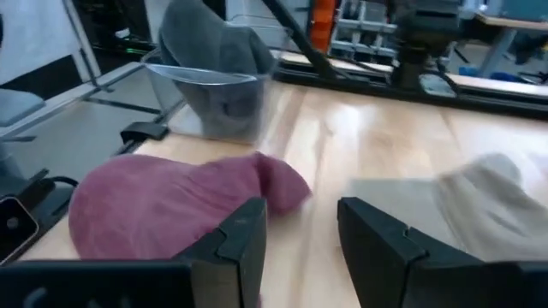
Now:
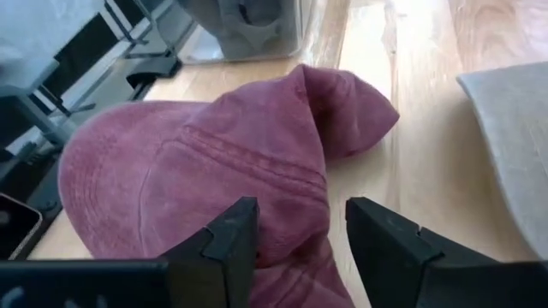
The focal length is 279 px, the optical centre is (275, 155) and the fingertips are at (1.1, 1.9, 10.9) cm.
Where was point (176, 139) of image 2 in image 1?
[174, 182]
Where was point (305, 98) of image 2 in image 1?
[257, 171]
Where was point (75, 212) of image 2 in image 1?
[79, 225]
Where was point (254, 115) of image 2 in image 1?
[226, 175]
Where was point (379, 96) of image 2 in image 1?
[301, 179]
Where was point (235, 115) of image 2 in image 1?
[214, 173]
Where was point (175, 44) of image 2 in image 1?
[165, 114]
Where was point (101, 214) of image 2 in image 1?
[104, 227]
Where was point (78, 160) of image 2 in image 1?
[93, 188]
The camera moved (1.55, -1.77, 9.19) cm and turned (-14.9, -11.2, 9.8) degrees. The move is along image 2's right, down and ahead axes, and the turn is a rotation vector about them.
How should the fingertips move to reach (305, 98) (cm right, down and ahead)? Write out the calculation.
In image 1: (257, 171)
Lens distortion: small
With the camera's turn undone = (257, 171) rotated by (14.9, 11.2, -9.8) degrees = (309, 96)
Disparity in x = 309 - 305 = 4 px, too small to triangulate
Depth by eye: about 12.1 cm
Right of the camera = (x - centre x) * depth / focal length = (305 - 275) * 12.1 / 279 = 1.3 cm
Down from the camera = (y - centre y) * depth / focal length = (98 - 155) * 12.1 / 279 = -2.5 cm
From the fingertips = (right, down, depth) - fingertips = (1.3, -2.5, 12.1) - (1.1, 1.9, 10.9) = (0.2, -4.4, 1.2) cm
Is that point where the fingertips would close? no
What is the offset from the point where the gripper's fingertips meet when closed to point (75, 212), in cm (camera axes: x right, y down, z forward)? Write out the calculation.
In image 1: (79, 225)
Lens distortion: small
With the camera's turn undone = (79, 225) rotated by (14.9, 11.2, -9.8) degrees = (164, 171)
Disparity in x = 164 - 75 = 89 px
Pixels from centre = 164 - 275 = -111 px
Depth = (focal length * move right - pixels from centre * move ahead) / disparity = (279 * 1.55 - (-111) * 9.19) / 89 = (432.45 - (-1020.09)) / 89 = 1452.54 / 89 = 16.3 cm
Right of the camera = (x - centre x) * depth / focal length = (75 - 275) * 16.3 / 279 = -11.7 cm
Down from the camera = (y - centre y) * depth / focal length = (212 - 155) * 16.3 / 279 = 3.3 cm
From the fingertips = (right, down, depth) - fingertips = (-11.7, 3.3, 16.3) - (1.1, 1.9, 10.9) = (-12.8, 1.4, 5.4) cm
Is that point where the fingertips would close? no
